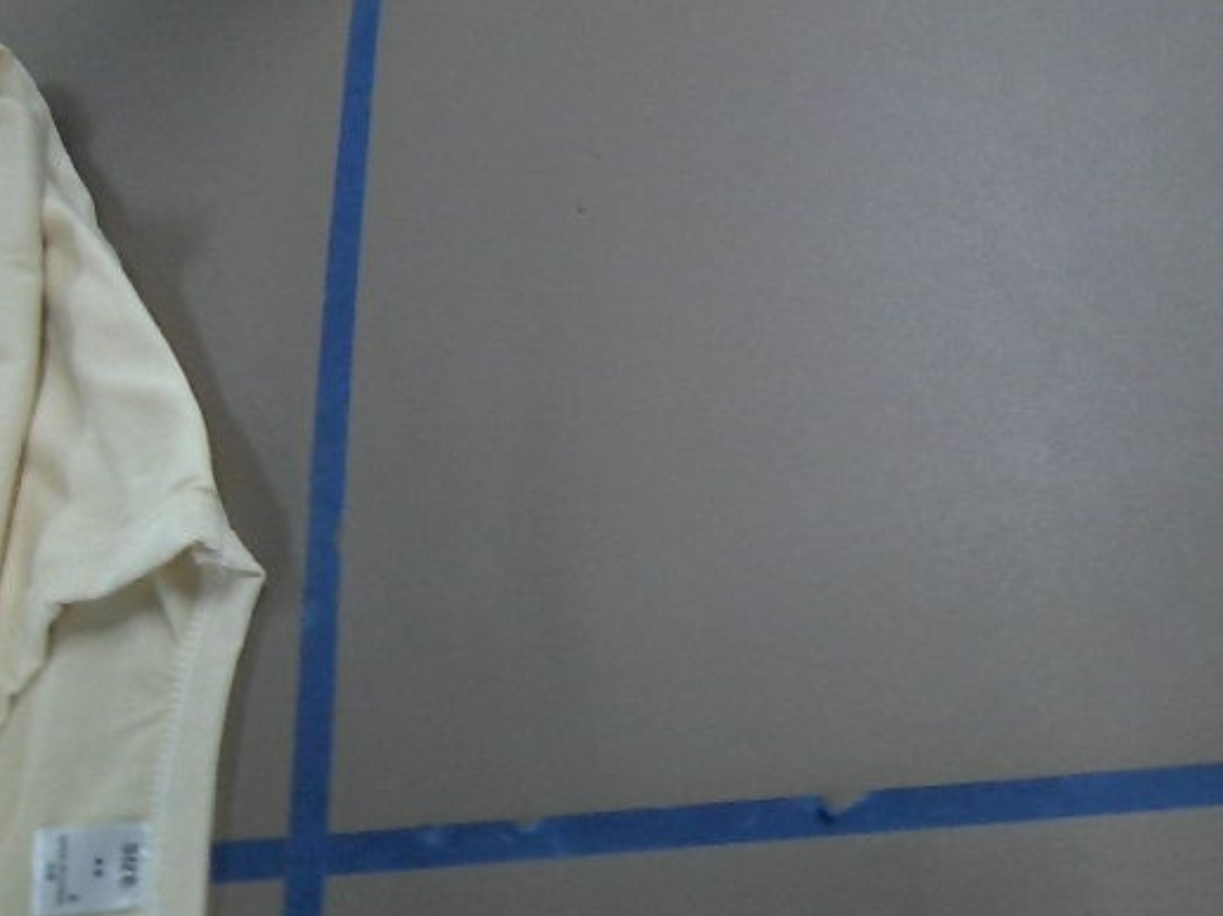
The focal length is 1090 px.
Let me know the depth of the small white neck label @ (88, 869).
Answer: Around 26.5 cm.
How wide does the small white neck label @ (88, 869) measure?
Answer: It's about 2.0 cm across.
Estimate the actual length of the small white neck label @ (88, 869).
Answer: Estimated 3.0 cm.
